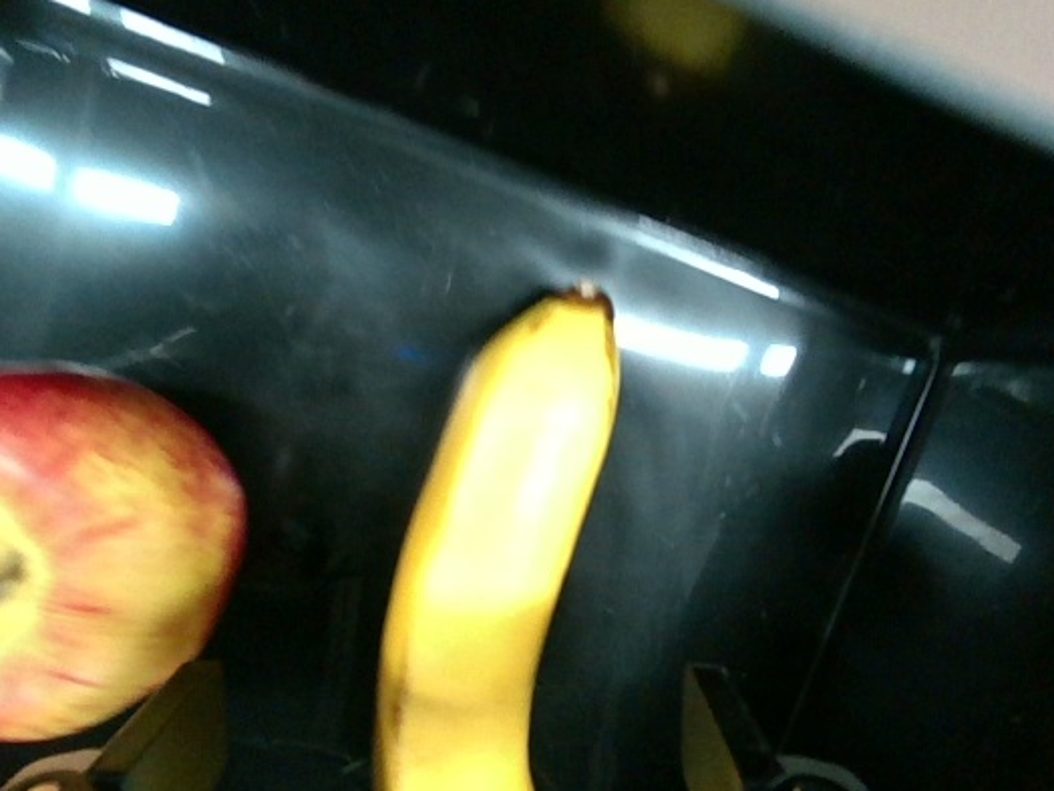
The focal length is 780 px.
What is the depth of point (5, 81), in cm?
19.0
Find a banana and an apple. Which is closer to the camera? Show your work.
Banana: pixel (497, 588), depth ≈ 16.1 cm
Apple: pixel (25, 552), depth ≈ 13.5 cm
Comparison: 13.5 < 16.1
Closer to the camera: apple
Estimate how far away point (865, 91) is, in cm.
11.1
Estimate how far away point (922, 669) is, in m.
0.190
